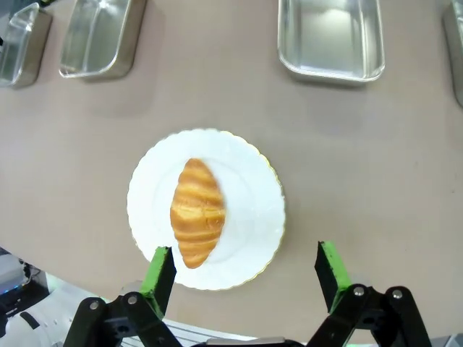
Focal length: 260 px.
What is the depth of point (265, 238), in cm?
32.8
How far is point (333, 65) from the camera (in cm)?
30.8
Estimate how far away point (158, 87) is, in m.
0.35
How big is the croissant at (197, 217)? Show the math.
Actual span ≈ 14.3 cm
Edge pixels: (197, 159), (197, 267)
Span in pixels = 267 - 159 = 108 px
